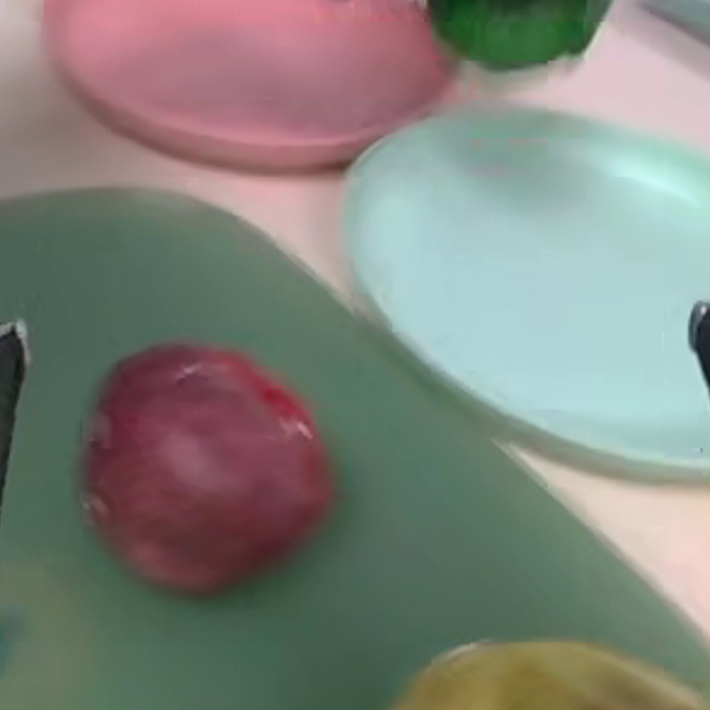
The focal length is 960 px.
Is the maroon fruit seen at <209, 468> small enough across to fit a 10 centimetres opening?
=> yes
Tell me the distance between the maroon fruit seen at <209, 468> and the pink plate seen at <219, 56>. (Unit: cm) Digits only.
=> 28.9
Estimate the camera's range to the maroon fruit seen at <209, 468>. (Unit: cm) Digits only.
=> 21.3
